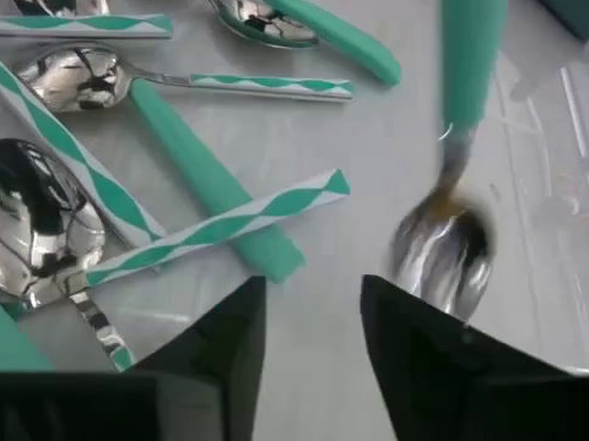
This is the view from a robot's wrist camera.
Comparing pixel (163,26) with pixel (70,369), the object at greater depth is pixel (163,26).
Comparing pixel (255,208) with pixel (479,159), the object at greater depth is pixel (479,159).
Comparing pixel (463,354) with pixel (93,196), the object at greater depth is pixel (93,196).
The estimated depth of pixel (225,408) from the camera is 5.8 cm.
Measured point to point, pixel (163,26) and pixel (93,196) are 9.1 cm apart.
